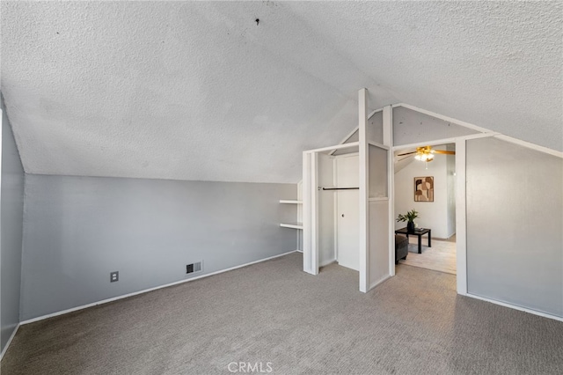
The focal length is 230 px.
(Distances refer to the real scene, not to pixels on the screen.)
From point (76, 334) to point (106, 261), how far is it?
747mm

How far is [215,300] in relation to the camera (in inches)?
103

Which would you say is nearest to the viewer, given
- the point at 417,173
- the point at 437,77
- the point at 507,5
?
the point at 507,5

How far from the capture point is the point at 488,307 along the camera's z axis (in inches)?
97.1

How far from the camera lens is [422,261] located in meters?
4.10

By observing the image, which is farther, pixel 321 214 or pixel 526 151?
pixel 321 214

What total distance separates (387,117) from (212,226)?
3.02 metres

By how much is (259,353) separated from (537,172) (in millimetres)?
3147

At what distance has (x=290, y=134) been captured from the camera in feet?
10.8

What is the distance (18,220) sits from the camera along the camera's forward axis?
202 cm

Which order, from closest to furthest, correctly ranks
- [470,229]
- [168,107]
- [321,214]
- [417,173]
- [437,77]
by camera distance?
1. [437,77]
2. [168,107]
3. [470,229]
4. [321,214]
5. [417,173]

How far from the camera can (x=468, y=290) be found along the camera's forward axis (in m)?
2.74

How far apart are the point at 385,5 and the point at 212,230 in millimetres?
3183

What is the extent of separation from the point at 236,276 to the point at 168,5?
3.07 metres

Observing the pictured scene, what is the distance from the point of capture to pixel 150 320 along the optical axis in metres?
2.21

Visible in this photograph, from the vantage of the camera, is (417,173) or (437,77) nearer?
(437,77)

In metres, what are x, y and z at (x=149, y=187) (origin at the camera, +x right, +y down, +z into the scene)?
(-1.64, 0.01, 2.90)

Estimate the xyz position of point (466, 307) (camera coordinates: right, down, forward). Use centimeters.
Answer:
(196, 127, 246)

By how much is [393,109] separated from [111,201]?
3869 millimetres

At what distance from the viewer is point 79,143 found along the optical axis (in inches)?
84.9

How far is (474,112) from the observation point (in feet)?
6.53

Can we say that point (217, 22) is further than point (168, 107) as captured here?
No

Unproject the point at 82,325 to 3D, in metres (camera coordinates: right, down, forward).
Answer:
(-1.82, 1.26, 2.13)
